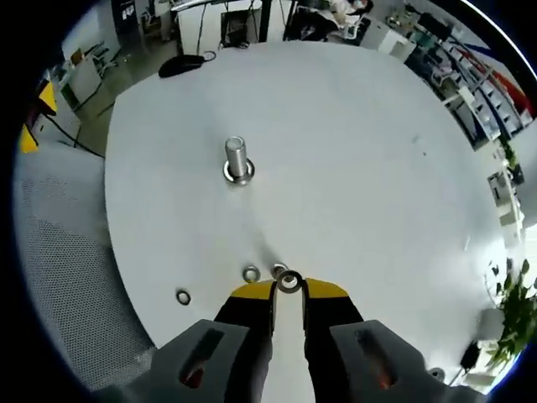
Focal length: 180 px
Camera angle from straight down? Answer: About 19 degrees
